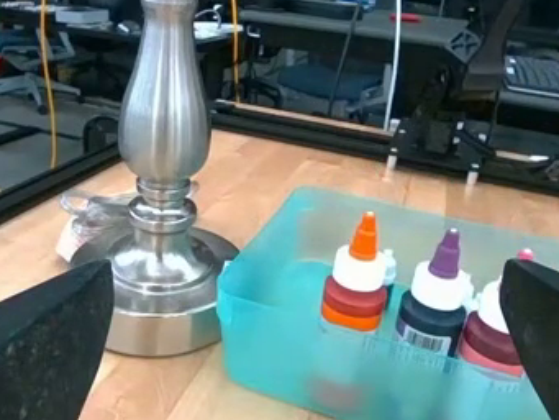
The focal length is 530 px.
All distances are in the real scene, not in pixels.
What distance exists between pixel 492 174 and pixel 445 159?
6.7 centimetres

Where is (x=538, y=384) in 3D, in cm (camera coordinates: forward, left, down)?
(9.6, -4.6, 3.1)

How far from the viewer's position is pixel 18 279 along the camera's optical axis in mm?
393

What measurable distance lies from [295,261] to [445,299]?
0.643 ft

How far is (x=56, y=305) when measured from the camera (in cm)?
8.4

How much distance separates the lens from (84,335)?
93 millimetres

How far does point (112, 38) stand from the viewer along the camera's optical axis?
2.111 m

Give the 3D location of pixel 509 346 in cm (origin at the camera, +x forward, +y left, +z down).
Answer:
(27.5, -11.7, 7.0)

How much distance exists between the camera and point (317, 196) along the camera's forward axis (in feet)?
1.453

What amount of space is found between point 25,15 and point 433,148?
2.018 meters

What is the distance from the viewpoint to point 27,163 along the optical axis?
2576mm

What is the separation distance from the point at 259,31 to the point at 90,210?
3.769ft

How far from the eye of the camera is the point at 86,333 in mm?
94

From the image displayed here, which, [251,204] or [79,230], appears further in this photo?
[251,204]

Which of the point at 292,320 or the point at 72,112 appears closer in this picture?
the point at 292,320

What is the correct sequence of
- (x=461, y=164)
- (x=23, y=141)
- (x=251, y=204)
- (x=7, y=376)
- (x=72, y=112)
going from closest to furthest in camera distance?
(x=7, y=376), (x=251, y=204), (x=461, y=164), (x=23, y=141), (x=72, y=112)

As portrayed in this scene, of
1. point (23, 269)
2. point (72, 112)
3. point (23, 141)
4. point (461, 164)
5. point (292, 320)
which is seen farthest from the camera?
point (72, 112)

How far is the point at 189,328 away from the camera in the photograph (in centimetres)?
34.5

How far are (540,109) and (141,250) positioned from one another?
93.0cm

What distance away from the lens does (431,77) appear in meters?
0.719

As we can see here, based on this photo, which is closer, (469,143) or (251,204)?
(251,204)

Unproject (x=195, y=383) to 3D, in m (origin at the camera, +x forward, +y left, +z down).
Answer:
(0.325, 0.051, 0.105)

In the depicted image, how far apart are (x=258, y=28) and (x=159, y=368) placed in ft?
4.181
